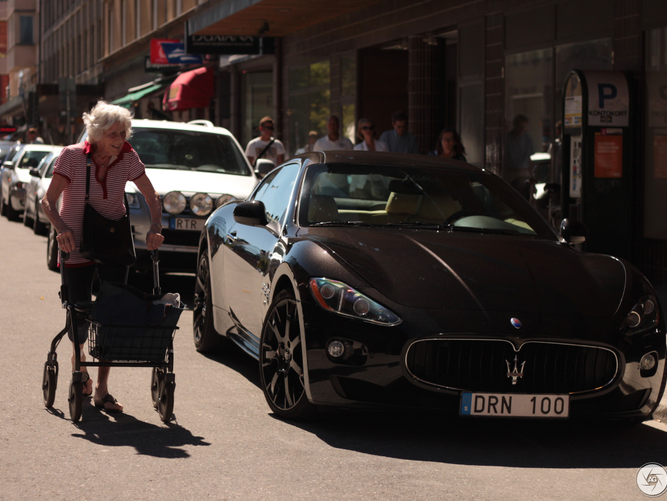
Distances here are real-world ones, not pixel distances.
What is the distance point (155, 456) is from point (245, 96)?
24503 millimetres

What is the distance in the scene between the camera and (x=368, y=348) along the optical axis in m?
5.35

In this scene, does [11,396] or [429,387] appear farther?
[11,396]

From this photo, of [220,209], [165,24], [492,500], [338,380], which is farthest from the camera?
[165,24]

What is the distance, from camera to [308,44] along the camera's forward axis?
76.3 feet

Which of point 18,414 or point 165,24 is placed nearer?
point 18,414

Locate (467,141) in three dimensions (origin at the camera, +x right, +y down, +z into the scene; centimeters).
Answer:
(199, -161, 1654)

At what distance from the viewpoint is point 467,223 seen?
666cm

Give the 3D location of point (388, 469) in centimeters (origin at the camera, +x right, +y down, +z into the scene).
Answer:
(25, 99, 504)

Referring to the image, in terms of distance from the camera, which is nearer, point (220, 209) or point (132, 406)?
point (132, 406)

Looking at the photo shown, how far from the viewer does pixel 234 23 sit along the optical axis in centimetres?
2301

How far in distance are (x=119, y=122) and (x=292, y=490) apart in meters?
2.30

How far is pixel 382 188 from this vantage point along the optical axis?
6.79 meters

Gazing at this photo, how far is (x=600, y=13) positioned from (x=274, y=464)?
30.5 feet

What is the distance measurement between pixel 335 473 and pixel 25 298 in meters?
6.86

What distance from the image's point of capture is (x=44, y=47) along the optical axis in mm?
76238

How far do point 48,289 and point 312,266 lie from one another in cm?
668

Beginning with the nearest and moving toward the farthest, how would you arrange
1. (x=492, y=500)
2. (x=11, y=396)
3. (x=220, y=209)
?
(x=492, y=500) < (x=11, y=396) < (x=220, y=209)

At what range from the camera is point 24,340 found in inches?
337

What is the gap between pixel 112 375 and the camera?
7232mm

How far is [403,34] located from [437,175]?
11.6 metres

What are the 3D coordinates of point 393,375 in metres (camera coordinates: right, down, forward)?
(0.29, 0.60, 5.34)

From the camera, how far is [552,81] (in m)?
14.1
